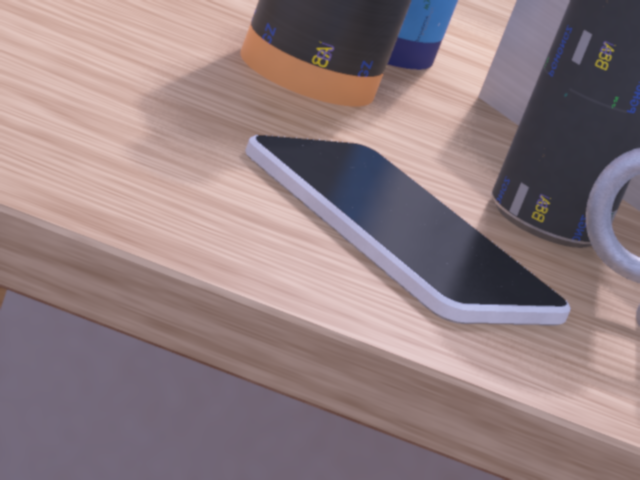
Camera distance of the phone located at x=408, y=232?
The depth is 36.3in.
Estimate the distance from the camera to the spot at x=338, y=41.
I'd estimate 41.6in.
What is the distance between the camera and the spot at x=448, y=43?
It's 48.7in away.
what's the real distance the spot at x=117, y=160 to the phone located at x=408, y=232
Close to 4.6in.
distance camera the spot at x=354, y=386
Around 32.7in.
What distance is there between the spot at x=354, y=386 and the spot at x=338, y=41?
Looks like 10.5in.
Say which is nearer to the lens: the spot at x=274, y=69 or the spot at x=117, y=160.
That would be the spot at x=117, y=160.
